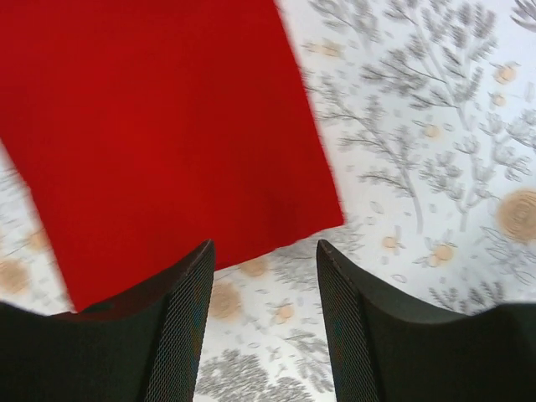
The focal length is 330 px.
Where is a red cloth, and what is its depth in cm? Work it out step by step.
Location: (159, 133)
Opposite edges: (15, 163), (299, 78)
Apparent size = √((299 - 15)² + (163 - 78)²) = 296 px
Physical size ≈ 22.9 cm
Distance = focal length · physical size / apparent size = 330 · 22.9 / 296 = 25.5 cm
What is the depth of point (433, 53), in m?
0.242
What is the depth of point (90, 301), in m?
0.259
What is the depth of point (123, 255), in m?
0.254
